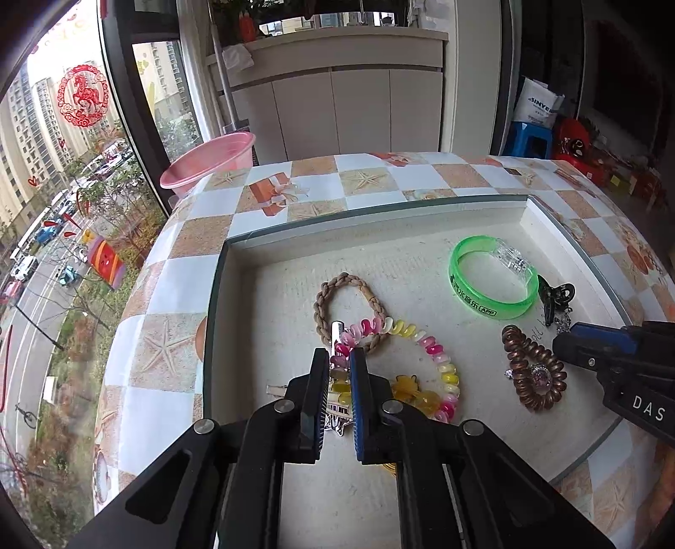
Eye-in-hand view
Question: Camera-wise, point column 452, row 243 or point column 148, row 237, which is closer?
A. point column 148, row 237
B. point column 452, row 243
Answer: B

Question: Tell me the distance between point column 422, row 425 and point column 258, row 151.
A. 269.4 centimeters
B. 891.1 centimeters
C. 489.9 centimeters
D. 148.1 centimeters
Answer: D

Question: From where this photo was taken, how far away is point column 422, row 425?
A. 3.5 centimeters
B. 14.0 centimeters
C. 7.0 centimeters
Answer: C

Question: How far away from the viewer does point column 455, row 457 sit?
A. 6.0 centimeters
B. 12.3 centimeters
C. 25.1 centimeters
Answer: A

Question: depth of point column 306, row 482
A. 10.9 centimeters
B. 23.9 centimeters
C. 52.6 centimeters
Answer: A

